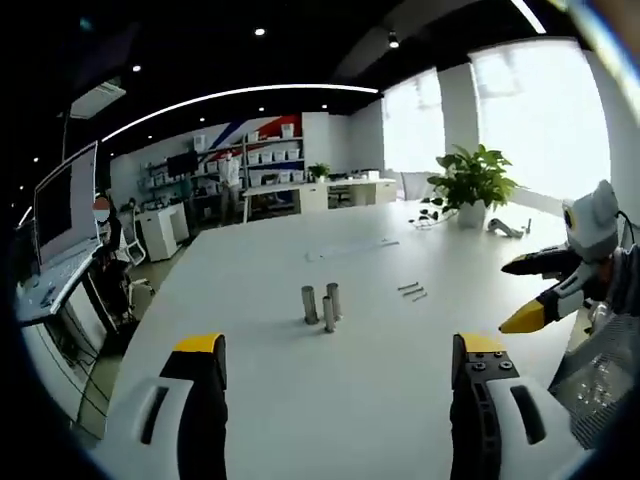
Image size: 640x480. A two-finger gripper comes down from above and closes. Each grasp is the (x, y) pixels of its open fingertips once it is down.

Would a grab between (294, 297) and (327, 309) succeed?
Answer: No

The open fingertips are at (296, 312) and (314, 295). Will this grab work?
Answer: Yes

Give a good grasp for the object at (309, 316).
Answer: [[298, 306], [319, 303]]

